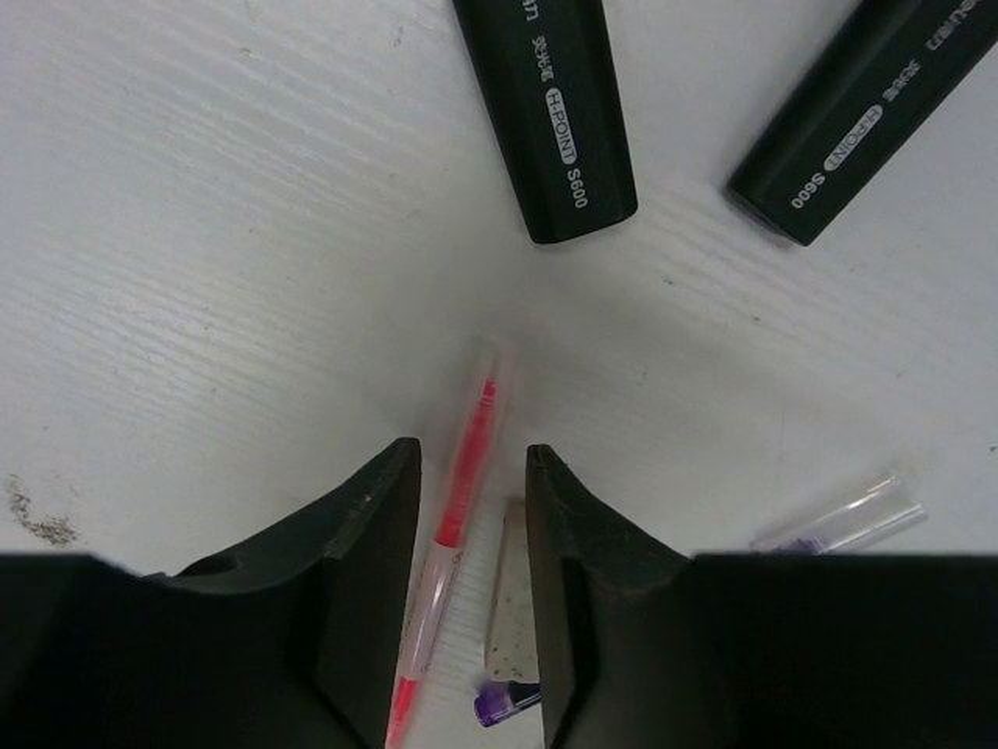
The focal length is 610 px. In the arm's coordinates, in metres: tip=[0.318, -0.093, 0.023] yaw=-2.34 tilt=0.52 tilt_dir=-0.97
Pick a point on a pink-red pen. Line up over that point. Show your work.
Pink-red pen: at (470, 467)
Spot straight below the gripper: (468, 441)
Gap right in the picture ≈ 0.001 m
Gap up in the picture ≈ -0.008 m
Picture right, in the arm's axes = (cos(yaw), sin(yaw)) = (cos(-2.34), sin(-2.34)) = (-0.696, -0.718)
Picture up, in the arm's axes = (-sin(yaw), cos(yaw)) = (0.718, -0.696)
Move = gap right × picture right + gap up × picture up = 0.001 × (-0.696, -0.718) + (-0.008) × (0.718, -0.696) = (-0.006, 0.005) m
Goal = tip + move = (0.318, -0.093) + (-0.006, 0.005) = (0.312, -0.088) m
Length of the move = √((-0.006)² + 0.005²) = 0.008 m
Already lined up (within 0.02 m)? 0.008 < 0.02, so yes
